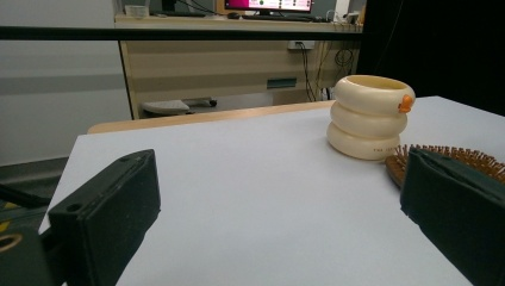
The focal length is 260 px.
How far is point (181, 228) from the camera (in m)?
0.228
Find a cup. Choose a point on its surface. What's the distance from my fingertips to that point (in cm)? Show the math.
Where the fingertips would meet: pixel (276, 157), depth ≈ 11.2 cm
Cup: pixel (368, 117), depth ≈ 32.7 cm
Ahead = object depth - fingertip depth = 32.7 - 11.2 = 21.5 cm
Right of the fingertips ≈ 13.8 cm
Down from the fingertips ≈ -3.9 cm
Distance = sqrt(ahead^2 + right^2 + down^2) = sqrt(21.5^2 + 13.8^2 + (-3.9)^2) = 25.8 cm
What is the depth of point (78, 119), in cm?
127.9
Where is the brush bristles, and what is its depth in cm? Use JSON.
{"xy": [478, 161], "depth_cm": 31.1}
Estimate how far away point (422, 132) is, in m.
0.449
